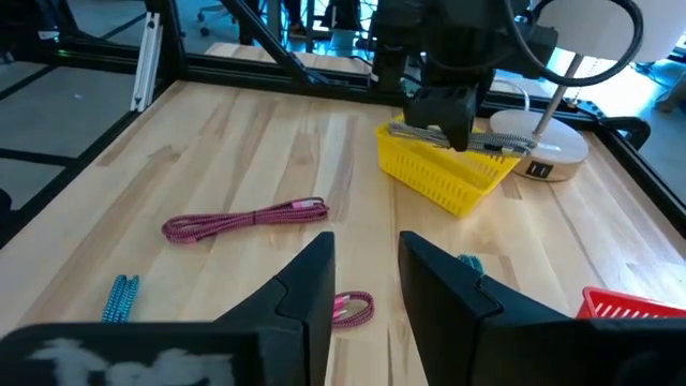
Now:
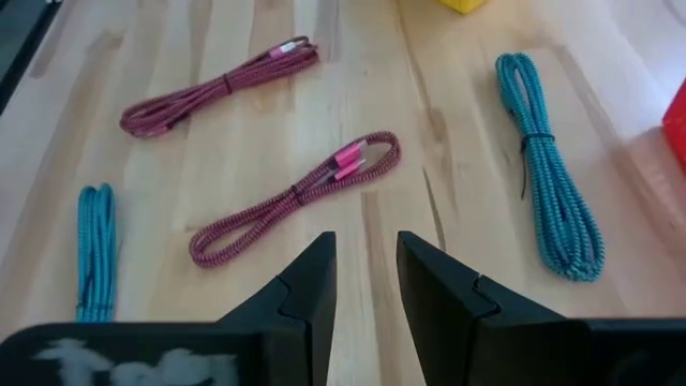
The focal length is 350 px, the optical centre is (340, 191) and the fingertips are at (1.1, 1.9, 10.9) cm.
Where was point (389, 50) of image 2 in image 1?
[381, 225]
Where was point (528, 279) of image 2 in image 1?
out of view
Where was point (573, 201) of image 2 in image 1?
out of view
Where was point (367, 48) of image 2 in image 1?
[365, 219]
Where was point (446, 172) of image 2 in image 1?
[405, 336]
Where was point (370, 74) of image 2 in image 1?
[363, 239]
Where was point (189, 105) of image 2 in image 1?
[220, 227]
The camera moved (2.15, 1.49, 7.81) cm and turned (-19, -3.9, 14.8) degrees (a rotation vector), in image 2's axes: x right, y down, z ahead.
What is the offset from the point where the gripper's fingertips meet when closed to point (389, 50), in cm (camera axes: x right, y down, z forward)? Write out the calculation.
Same point in image 1: (381, 225)
Lens distortion: small
Corrected for the turn = (381, 225) rotated by (19, 3.9, -14.8) degrees = (399, 93)
Disparity in y = 93 - 50 = 43 px
Pixels from centre = 93 - 191 = -98 px
Depth = (focal length * move down - pixels from centre * move ahead) / disparity = (350 * 1.49 - (-98) * 7.81) / 43 = (521.5 - (-765.38)) / 43 = 1286.88 / 43 = 29.9 cm
Right of the camera = (x - centre x) * depth / focal length = (389 - 340) * 29.9 / 350 = 4.2 cm
Down from the camera = (y - centre y) * depth / focal length = (50 - 191) * 29.9 / 350 = -12.0 cm
Offset = (right, down, depth) - fingertips = (4.2, -12.0, 29.9) - (1.1, 1.9, 10.9) = (3.1, -13.9, 19.0) cm
Between the fingers? no
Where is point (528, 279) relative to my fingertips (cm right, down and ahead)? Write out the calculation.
Same point in image 1: out of view, so can't triangulate
Estimated depth: about 19.3 cm
Right of the camera = (x - centre x) * depth / focal length = (528 - 340) * 19.3 / 350 = 10.4 cm
Down from the camera = (y - centre y) * depth / focal length = (279 - 191) * 19.3 / 350 = 4.9 cm
Offset = (right, down, depth) - fingertips = (10.4, 4.9, 19.3) - (1.1, 1.9, 10.9) = (9.3, 3.0, 8.4) cm
Between the fingers? no
